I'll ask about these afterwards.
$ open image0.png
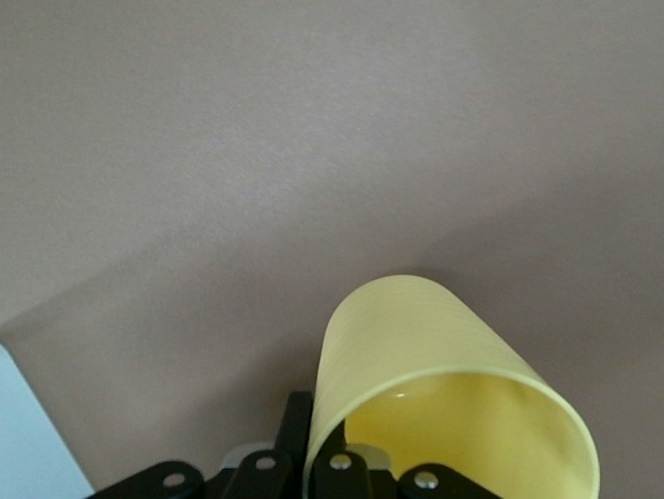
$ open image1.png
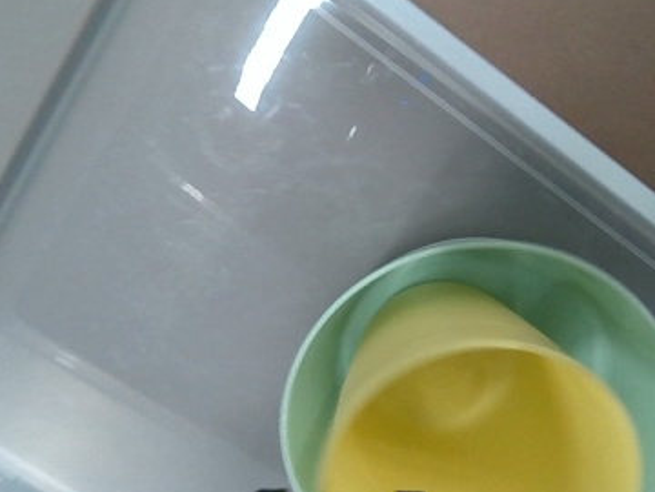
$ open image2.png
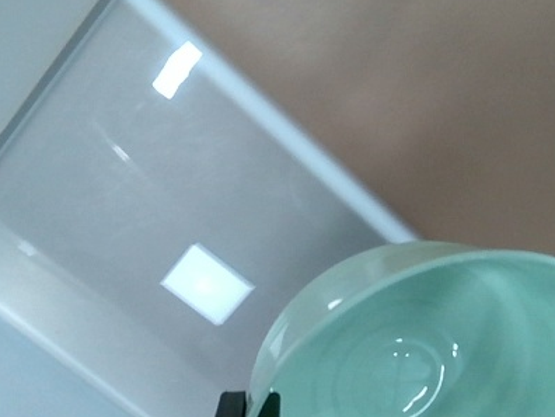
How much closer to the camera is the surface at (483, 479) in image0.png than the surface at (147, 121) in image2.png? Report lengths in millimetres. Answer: 131 mm
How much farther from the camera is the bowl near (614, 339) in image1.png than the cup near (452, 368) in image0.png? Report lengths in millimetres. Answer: 102 mm
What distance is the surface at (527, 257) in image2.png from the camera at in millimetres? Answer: 159 mm
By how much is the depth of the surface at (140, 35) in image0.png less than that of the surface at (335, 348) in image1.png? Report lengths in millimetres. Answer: 32 mm
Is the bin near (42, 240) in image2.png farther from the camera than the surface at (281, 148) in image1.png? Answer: yes
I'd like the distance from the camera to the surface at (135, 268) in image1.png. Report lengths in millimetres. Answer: 249 mm
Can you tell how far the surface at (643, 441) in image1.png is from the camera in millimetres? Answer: 214 mm
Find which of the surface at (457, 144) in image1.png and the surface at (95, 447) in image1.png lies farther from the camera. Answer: the surface at (95, 447) in image1.png
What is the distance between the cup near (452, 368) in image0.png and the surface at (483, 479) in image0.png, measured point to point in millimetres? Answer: 76 mm
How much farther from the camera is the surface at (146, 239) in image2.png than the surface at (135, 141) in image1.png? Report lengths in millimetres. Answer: 93 mm
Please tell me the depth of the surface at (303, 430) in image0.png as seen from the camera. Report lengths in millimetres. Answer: 140 mm
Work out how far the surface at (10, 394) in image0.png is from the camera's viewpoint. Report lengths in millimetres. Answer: 228 mm
